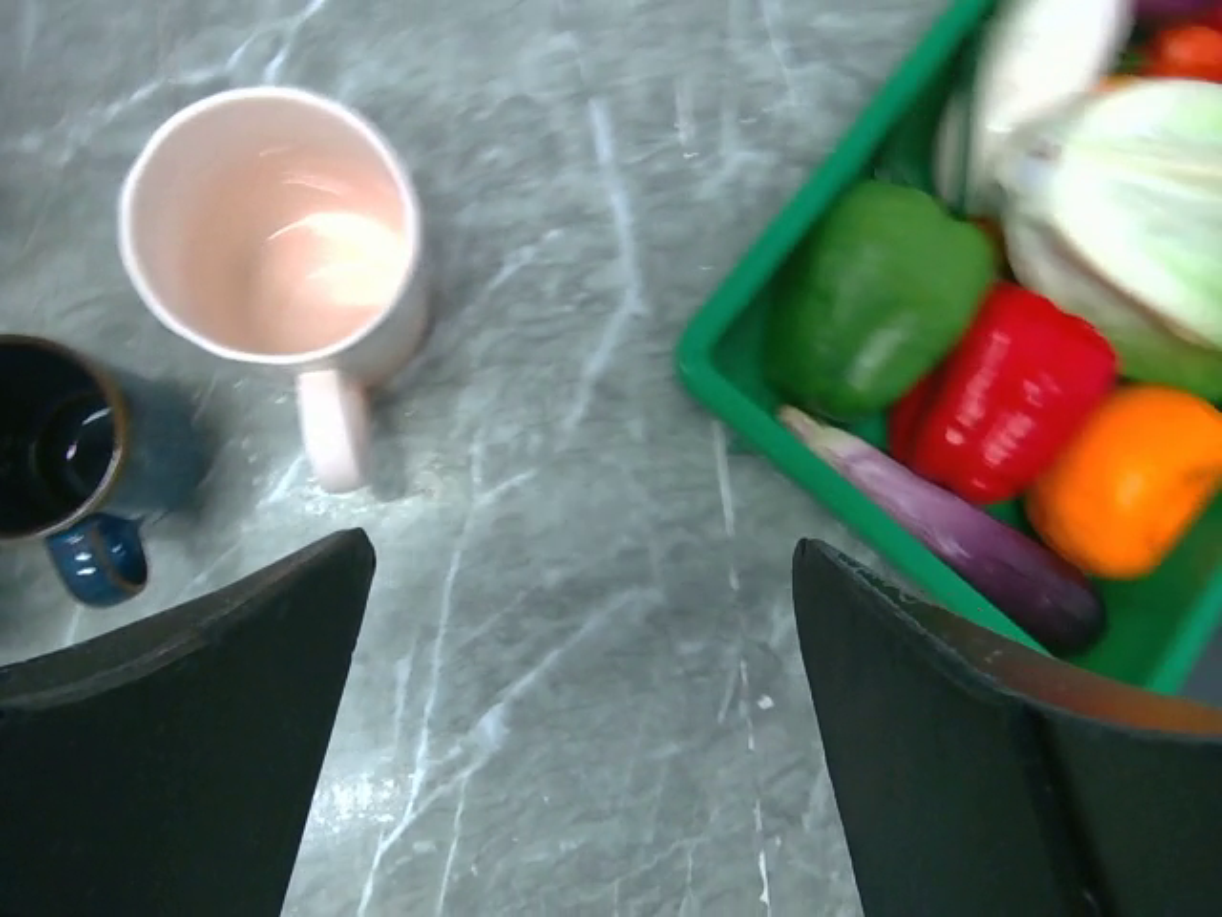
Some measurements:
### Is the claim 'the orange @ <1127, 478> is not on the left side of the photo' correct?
Yes

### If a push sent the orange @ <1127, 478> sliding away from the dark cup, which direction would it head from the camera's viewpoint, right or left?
Right

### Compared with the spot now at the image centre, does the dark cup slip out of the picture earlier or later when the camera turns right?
Earlier

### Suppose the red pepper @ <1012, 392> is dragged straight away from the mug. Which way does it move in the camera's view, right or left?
Right

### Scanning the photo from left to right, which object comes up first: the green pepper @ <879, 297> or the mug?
The mug

